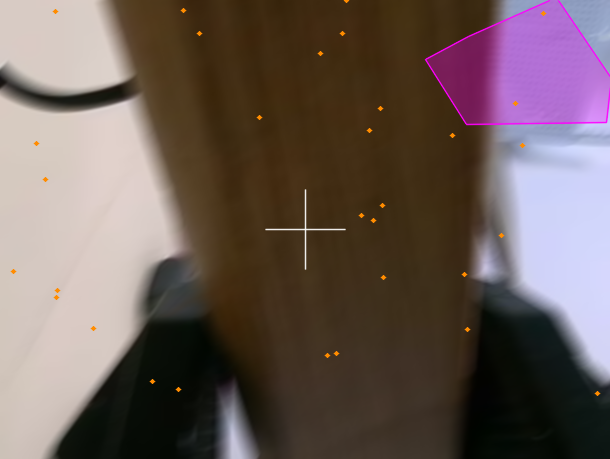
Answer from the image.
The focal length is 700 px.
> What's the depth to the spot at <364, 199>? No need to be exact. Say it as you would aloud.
Six centimetres
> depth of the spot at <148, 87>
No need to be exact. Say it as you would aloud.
Six centimetres
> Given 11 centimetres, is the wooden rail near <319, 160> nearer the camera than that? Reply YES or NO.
YES
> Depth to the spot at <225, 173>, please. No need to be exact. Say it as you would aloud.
Six centimetres
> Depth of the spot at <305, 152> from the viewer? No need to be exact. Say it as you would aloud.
Six centimetres
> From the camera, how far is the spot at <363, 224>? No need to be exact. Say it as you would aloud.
Six centimetres
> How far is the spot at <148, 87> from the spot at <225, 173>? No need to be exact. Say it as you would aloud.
One centimetre
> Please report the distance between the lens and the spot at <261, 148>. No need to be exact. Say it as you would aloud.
Six centimetres
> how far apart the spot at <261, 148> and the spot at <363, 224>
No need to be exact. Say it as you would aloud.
One centimetre
